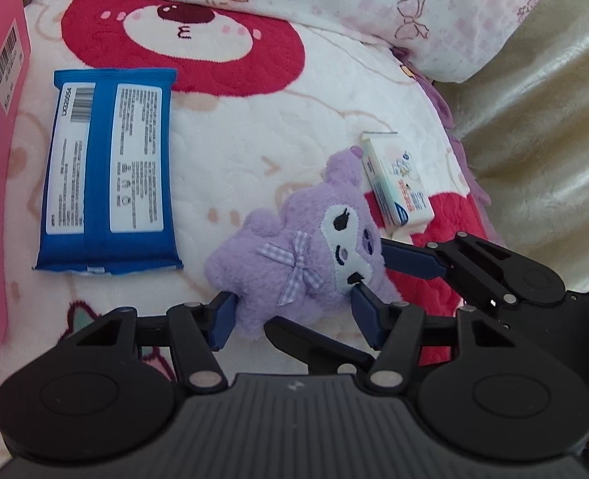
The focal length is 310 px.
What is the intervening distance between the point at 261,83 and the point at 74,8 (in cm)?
18.7

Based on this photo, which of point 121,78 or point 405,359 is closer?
point 405,359

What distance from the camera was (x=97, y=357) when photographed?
0.06m

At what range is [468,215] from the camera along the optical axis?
0.28 metres

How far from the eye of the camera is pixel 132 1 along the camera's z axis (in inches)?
7.05

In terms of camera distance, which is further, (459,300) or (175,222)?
(459,300)

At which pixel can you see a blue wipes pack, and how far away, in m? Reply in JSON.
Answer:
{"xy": [109, 169], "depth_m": 0.139}

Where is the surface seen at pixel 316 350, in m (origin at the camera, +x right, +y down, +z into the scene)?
(0.009, 0.043, 0.116)

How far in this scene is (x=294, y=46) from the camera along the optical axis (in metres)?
0.24

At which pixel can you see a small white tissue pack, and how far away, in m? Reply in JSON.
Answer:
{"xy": [399, 186], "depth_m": 0.227}

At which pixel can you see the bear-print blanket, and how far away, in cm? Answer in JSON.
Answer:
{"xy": [250, 136], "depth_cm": 20.0}

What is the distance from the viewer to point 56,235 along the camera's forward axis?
0.12 metres

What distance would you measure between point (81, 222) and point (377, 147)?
211 millimetres

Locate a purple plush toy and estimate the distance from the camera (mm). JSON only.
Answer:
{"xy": [304, 252], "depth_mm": 142}

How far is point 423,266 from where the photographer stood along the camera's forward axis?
0.17 meters

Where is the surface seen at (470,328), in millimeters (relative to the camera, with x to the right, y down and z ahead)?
(52, 27, 78)

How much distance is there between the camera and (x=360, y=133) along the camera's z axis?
0.25 meters

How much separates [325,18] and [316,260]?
0.27 metres

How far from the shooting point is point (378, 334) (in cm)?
10.3

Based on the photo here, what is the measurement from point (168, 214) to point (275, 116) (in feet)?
0.36

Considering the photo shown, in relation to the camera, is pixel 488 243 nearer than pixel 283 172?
Yes
